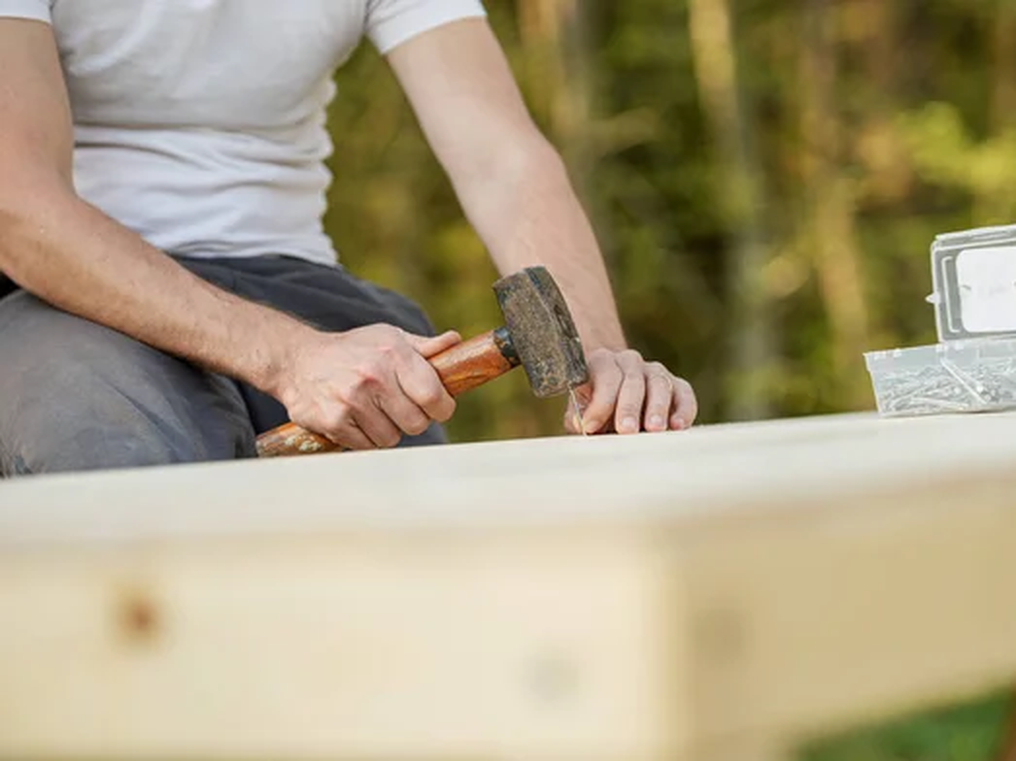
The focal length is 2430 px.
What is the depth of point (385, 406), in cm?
169.8
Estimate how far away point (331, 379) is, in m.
1.690
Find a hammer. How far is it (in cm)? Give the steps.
Pixel: (488, 356)
Edge pixels: (259, 453), (574, 321)
Size in pixels = √((574 - 259)² + (453 - 321)²) = 342 px
Physical size ≈ 24.3 cm
Depth = focal length · physical size / size in pixels = 2430 · 24.3 / 342 = 172.7 cm
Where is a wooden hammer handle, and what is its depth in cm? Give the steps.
Pixel: (449, 371)
Edge pixels: (259, 457), (511, 346)
Size in pixels = √((511 - 259)² + (457 - 346)²) = 275 px
Physical size ≈ 19.7 cm
Depth = focal length · physical size / size in pixels = 2430 · 19.7 / 275 = 174.1 cm
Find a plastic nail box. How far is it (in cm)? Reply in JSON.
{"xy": [980, 327], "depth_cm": 178.9}
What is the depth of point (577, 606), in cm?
95.7
